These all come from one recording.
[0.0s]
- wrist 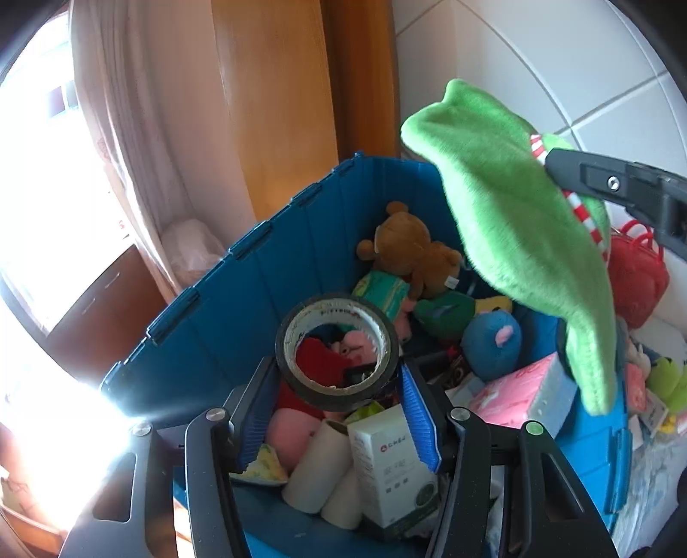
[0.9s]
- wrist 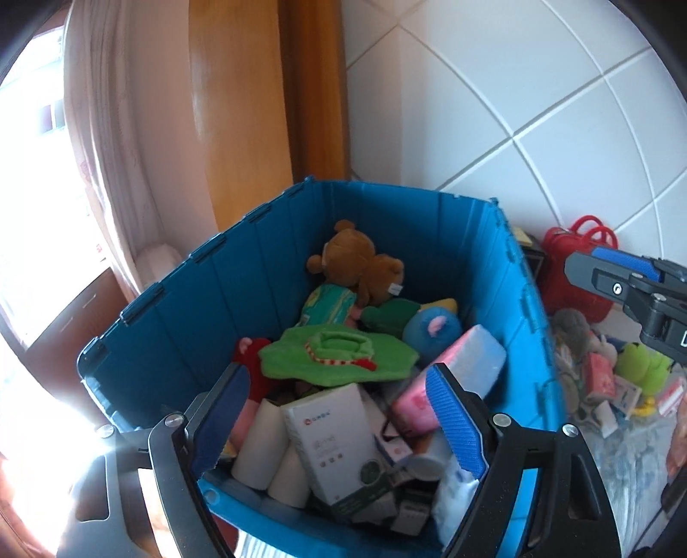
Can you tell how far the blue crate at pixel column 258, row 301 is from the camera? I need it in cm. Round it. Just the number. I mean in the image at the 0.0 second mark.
29
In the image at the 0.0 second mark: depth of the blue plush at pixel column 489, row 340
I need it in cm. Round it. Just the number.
30
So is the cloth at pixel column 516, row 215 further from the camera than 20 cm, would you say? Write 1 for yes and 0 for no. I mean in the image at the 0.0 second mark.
0
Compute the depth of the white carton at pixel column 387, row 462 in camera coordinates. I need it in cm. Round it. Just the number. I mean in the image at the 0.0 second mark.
19
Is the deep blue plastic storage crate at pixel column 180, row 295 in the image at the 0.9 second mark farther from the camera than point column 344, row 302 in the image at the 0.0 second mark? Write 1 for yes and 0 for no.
1
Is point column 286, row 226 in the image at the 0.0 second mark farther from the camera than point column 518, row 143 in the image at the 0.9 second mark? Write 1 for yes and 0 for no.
0
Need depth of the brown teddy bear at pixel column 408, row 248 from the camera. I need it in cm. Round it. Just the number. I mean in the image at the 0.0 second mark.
46
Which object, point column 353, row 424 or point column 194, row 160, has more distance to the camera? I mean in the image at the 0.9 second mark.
point column 194, row 160
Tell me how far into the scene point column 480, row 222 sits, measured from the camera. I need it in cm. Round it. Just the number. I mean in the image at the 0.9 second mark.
47
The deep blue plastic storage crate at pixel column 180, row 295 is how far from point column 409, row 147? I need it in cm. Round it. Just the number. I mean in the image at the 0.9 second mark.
63
